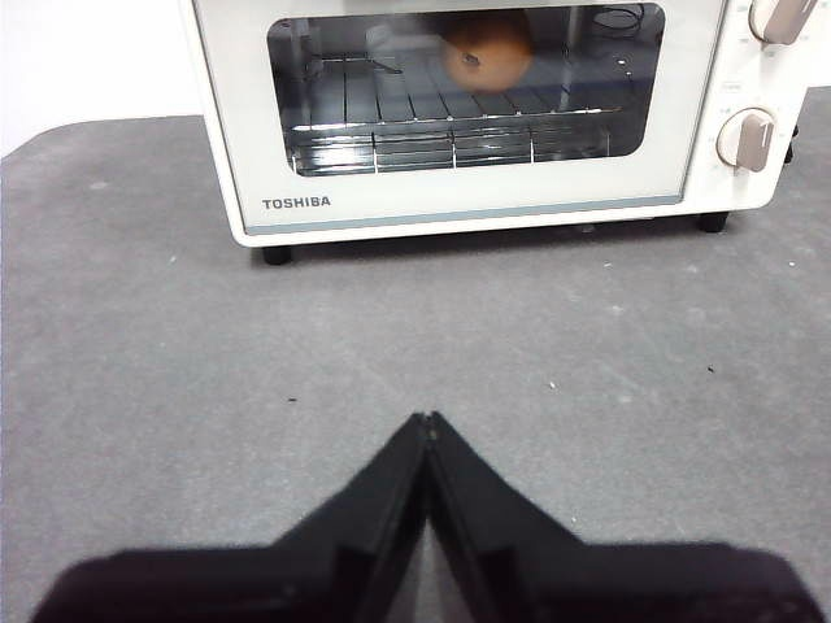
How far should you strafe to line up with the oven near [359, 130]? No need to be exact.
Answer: left 4 cm
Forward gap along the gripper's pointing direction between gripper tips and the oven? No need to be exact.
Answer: 26 cm
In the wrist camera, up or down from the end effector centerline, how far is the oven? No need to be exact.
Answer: up 5 cm
